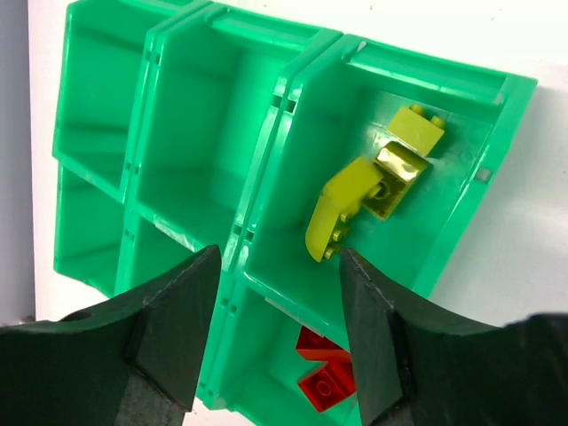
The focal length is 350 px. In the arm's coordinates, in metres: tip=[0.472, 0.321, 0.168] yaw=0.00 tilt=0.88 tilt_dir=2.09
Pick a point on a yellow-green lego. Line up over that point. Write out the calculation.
Yellow-green lego: pixel (353, 185)
Spot straight below the gripper: (369, 217)
Gap right in the image ≈ -0.009 m
Gap up in the image ≈ 0.023 m
Image right, in the arm's axes = (cos(yaw), sin(yaw)) = (cos(0.00), sin(0.00)) = (1.000, 0.000)
Image up, in the arm's axes = (-sin(yaw), cos(yaw)) = (0.000, 1.000)
Move = gap right · image right + gap up · image up = -0.009 · (1.000, 0.000) + 0.023 · (0.000, 1.000) = (-0.009, 0.023) m
Target = tip + move = (0.472, 0.321) + (-0.009, 0.023) = (0.463, 0.344) m
Distance to move = √((-0.009)² + 0.023²) = 0.025 m
Lined up already (within 0.02 m)? 0.025 ≥ 0.02, so no
